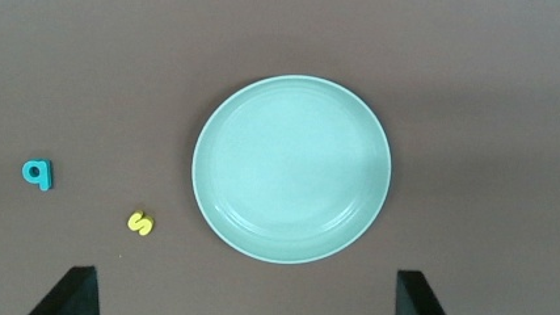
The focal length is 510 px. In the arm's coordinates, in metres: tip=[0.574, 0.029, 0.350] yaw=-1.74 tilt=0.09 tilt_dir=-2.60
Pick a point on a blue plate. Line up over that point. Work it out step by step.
Blue plate: pixel (291, 154)
Spot straight below the gripper: (250, 95)
Error right in the image: about 0.041 m
Error up in the image: about -0.065 m
Image right, in the arm's axes = (cos(yaw), sin(yaw)) = (cos(-1.74), sin(-1.74)) = (-0.168, -0.986)
Image up, in the arm's axes = (-sin(yaw), cos(yaw)) = (0.986, -0.168)
Move = error right * image right + error up * image up = 0.041 * (-0.168, -0.986) + (-0.065) * (0.986, -0.168) = (-0.071, -0.030) m
New position = tip + move = (0.574, 0.029) + (-0.071, -0.030) = (0.503, -0.001) m
Distance to move = sqrt((-0.071)^2 + (-0.030)^2) = 0.077 m
Already lined up (within 0.02 m)? 0.077 >= 0.02, so no
